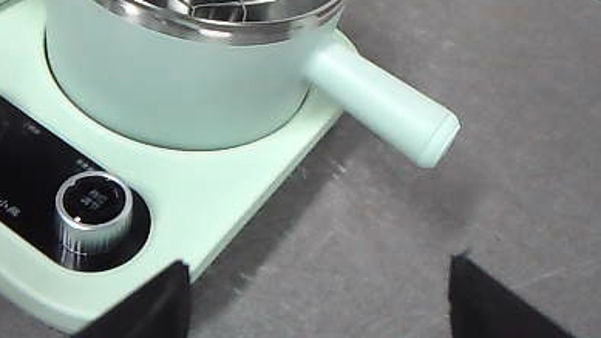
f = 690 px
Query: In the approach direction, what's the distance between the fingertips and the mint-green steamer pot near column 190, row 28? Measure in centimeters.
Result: 19.4 cm.
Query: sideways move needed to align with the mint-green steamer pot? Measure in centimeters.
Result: Left: 5.6 cm.
